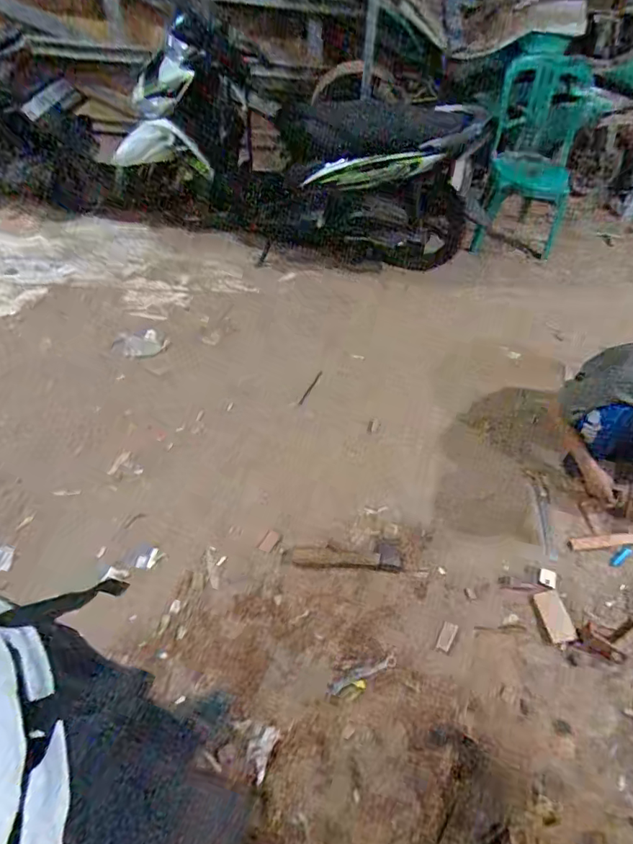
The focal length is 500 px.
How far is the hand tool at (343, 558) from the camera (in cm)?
159.4
